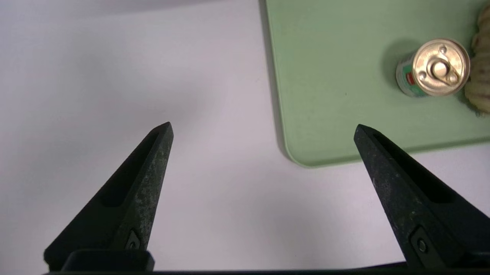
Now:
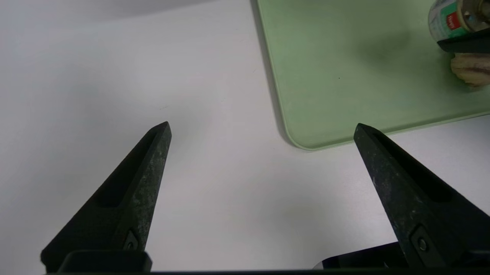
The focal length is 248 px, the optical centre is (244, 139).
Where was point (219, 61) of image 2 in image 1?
[221, 66]
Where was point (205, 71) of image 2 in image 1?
[206, 76]
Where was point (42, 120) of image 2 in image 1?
[34, 116]
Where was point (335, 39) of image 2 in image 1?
[346, 52]
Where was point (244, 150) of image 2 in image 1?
[240, 162]
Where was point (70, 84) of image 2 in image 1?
[64, 80]
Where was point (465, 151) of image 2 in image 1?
[468, 178]
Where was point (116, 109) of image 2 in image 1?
[111, 109]
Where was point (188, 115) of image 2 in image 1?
[185, 121]
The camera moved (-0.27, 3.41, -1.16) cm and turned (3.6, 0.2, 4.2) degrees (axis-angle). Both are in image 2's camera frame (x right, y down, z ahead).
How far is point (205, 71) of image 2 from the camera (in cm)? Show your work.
In image 1: (206, 76)
Lens distortion: small
Corrected for the turn = (206, 76) rotated by (-3.6, -0.2, -4.2) degrees = (202, 95)
Parallax in y = 95 - 71 = 24 px
Pixels from centre = 95 - 139 = -44 px
Depth = (focal length * move down - pixels from centre * move ahead) / parallax = (248 * 3.41 - (-44) * (-1.16)) / 24 = (845.68 - 51.04) / 24 = 794.64 / 24 = 33.1 cm
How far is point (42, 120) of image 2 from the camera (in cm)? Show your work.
In image 1: (34, 116)
Lens distortion: small
Corrected for the turn = (34, 116) rotated by (-3.6, -0.2, -4.2) degrees = (32, 147)
Parallax in y = 147 - 120 = 27 px
Pixels from centre = 147 - 139 = 8 px
Depth = (focal length * move down - pixels from centre * move ahead) / parallax = (248 * 3.41 - 8 * (-1.16)) / 27 = (845.68 - (-9.28)) / 27 = 854.96 / 27 = 31.7 cm
